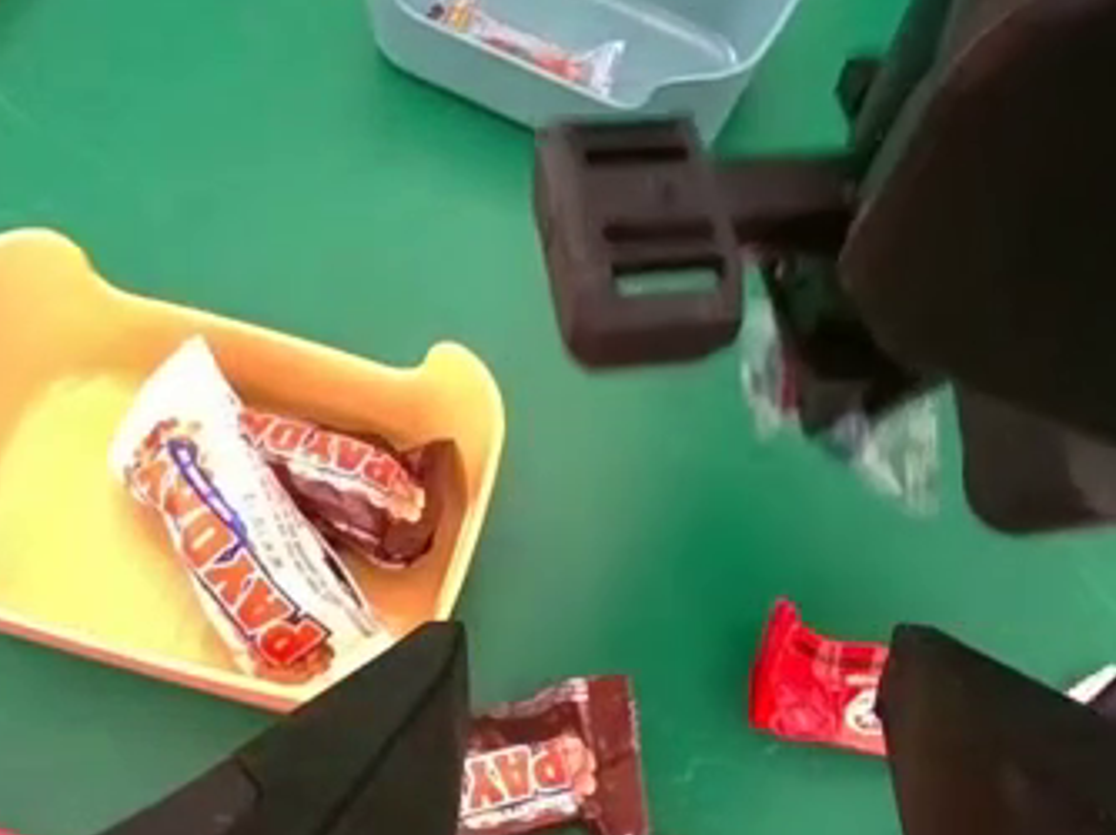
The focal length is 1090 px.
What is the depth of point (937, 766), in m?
0.089
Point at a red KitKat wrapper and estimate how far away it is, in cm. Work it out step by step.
Pixel: (813, 673)
Edges: (812, 743), (830, 638)
Apparent span = sqrt((830 - 812)**2 + (743 - 638)**2) = 107 px
Real span ~ 3.0 cm
Distance from the camera = focal length * real span / apparent span = 1090 * 3.0 / 107 = 30.6 cm
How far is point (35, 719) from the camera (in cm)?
29.2
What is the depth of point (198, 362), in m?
0.292
